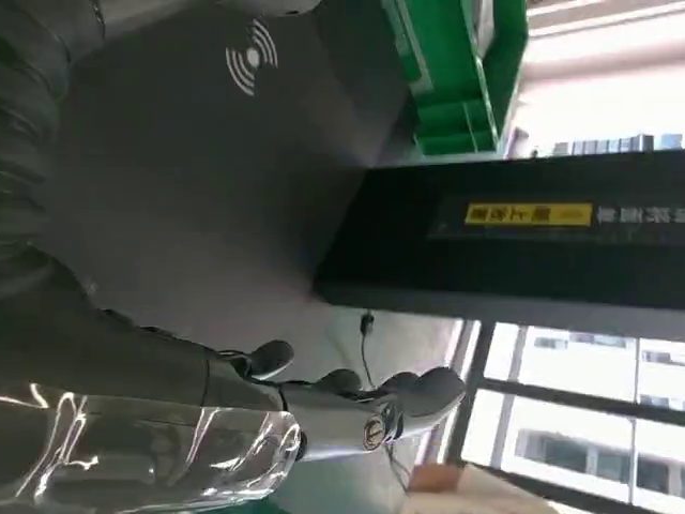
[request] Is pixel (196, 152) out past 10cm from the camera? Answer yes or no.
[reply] yes
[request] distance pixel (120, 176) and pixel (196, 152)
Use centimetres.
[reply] 5.5cm
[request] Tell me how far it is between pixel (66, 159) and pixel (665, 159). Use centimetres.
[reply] 38.9cm
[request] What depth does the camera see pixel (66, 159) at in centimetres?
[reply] 22.2cm
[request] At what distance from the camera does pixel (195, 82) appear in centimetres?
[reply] 28.3cm
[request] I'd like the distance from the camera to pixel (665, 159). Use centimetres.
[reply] 33.6cm
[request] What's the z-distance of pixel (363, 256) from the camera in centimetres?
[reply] 40.4cm
